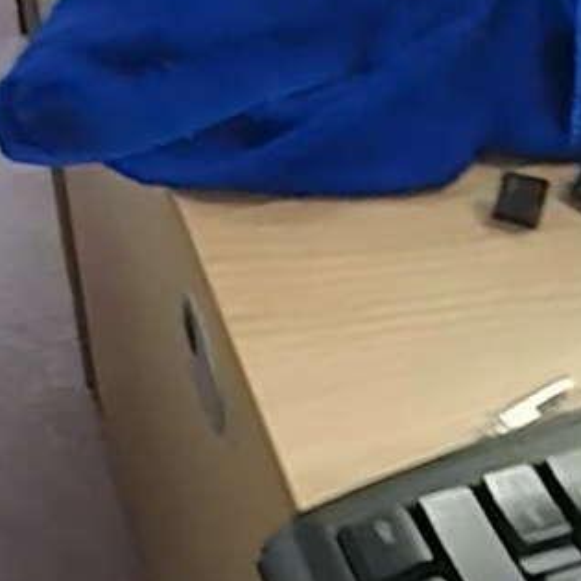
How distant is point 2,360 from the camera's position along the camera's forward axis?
139.3cm

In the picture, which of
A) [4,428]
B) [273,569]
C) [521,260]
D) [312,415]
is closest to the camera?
[273,569]

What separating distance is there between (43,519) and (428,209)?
0.878 metres

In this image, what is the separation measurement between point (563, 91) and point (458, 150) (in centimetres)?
4.4

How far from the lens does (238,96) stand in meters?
0.458

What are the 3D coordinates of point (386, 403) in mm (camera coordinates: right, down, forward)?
(30, 35, 379)

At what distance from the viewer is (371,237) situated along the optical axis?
43.3cm

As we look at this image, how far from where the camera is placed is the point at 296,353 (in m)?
0.396

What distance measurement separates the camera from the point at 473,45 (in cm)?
44.2

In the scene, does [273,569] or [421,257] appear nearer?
[273,569]

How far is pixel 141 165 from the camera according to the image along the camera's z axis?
0.461 metres

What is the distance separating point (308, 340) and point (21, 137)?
0.466 ft

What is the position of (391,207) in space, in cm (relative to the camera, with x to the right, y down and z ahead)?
(3.7, -3.0, 44.4)

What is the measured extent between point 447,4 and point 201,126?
9.9 centimetres

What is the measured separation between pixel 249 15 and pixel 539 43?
10.9 cm

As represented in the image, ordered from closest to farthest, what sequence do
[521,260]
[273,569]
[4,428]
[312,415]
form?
[273,569] < [312,415] < [521,260] < [4,428]

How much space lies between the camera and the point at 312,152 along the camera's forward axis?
44.1 cm

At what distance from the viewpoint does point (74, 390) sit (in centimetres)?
134.9

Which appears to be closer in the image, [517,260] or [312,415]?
[312,415]

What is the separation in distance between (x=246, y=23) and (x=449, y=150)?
0.303 ft

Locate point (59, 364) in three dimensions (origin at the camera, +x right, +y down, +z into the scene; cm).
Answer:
(-25.9, 8.3, 138.0)

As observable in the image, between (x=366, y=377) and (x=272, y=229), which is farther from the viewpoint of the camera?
(x=272, y=229)

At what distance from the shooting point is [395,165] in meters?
0.446
